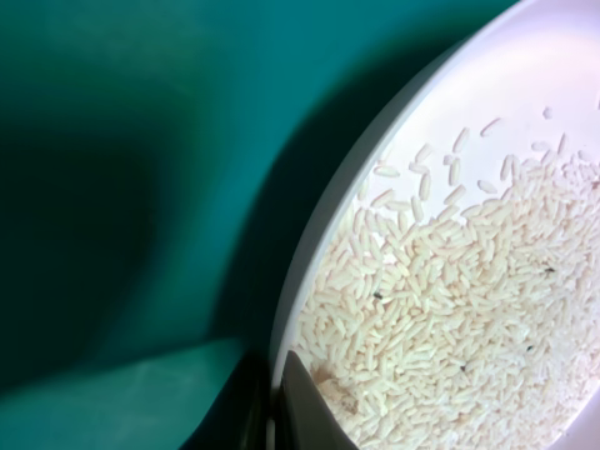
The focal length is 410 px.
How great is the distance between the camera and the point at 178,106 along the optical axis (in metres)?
0.090

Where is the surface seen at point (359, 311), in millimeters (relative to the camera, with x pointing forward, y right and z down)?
(113, 16, 24)

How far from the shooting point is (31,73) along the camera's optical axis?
2.97 inches

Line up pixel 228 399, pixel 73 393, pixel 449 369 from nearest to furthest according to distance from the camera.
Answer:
pixel 228 399 < pixel 73 393 < pixel 449 369

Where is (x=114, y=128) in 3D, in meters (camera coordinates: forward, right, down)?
(0.085, -0.040, -0.021)

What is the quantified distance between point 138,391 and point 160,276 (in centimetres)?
3.2

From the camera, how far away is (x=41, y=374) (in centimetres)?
8.9

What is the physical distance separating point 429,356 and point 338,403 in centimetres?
3.5

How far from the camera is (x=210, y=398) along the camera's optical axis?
112 millimetres

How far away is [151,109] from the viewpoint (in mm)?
88

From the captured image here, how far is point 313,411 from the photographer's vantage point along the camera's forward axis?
6.5cm

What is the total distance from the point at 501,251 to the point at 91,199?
120 mm

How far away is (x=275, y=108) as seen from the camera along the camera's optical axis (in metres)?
0.102

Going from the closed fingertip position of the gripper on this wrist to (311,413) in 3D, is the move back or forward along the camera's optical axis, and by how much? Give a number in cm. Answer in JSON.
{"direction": "back", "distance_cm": 3.0}

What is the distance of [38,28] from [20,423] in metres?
0.087

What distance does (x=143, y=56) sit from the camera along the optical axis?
84 millimetres

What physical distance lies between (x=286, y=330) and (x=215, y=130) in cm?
4.9

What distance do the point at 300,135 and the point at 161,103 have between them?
36 millimetres

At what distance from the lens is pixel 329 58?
10.6 centimetres

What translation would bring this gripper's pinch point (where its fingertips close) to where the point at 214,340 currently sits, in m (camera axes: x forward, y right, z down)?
(0.014, -0.016, -0.003)

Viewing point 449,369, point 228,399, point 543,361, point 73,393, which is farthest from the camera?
point 543,361

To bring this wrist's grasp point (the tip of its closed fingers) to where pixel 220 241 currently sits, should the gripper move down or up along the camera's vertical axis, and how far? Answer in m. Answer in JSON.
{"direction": "up", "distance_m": 0.030}

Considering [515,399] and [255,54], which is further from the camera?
[515,399]

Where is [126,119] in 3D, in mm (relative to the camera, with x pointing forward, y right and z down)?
(86, -38, -23)

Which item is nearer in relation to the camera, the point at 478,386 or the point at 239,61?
the point at 239,61

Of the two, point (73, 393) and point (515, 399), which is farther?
point (515, 399)

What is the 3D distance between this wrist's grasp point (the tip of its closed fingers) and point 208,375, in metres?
0.025
